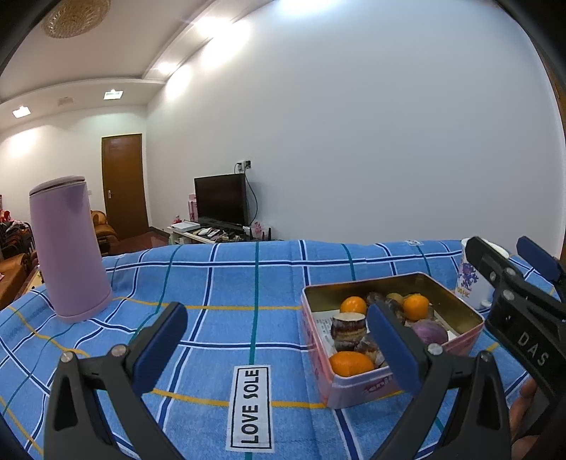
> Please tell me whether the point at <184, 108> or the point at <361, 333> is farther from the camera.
the point at <184, 108>
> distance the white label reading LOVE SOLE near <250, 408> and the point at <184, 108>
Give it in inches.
~124 inches
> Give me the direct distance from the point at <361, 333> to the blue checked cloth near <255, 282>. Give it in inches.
~7 inches
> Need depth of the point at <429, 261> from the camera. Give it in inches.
~13 inches
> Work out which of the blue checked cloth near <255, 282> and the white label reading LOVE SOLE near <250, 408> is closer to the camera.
the white label reading LOVE SOLE
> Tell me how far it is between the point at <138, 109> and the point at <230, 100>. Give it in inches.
~121 inches
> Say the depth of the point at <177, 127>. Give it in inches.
~99 inches
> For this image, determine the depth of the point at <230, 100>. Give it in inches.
~69 inches
